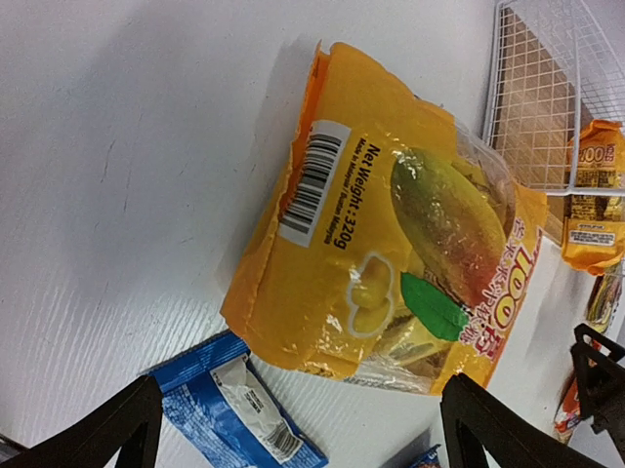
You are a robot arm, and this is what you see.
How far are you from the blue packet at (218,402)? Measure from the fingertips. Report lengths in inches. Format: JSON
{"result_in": 3.4}
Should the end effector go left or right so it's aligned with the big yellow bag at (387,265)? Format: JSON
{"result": "right"}
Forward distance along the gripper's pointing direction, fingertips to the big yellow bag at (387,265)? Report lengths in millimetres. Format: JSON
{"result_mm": 46}
